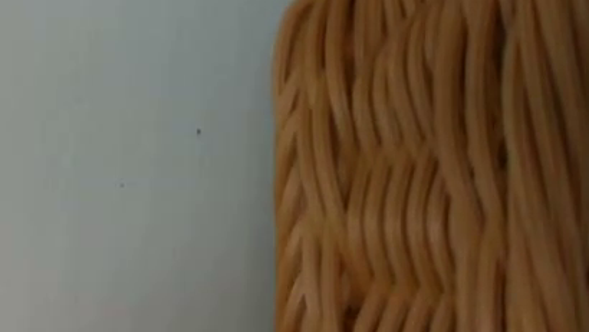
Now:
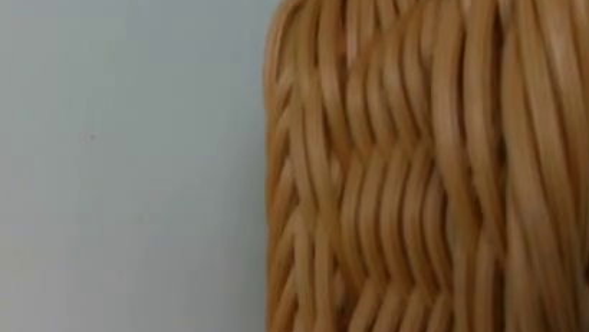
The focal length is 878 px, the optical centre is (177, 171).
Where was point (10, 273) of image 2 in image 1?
out of view
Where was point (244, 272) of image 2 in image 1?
out of view
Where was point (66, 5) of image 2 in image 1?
out of view
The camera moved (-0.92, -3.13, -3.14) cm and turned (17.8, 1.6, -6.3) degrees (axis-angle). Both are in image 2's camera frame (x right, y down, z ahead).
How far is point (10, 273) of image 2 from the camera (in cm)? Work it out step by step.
Match in image 1: out of view, so can't triangulate
Estimated depth ≈ 23.5 cm
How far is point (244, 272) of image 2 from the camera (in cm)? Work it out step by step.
Match in image 1: out of view, so can't triangulate
Estimated depth ≈ 29.0 cm
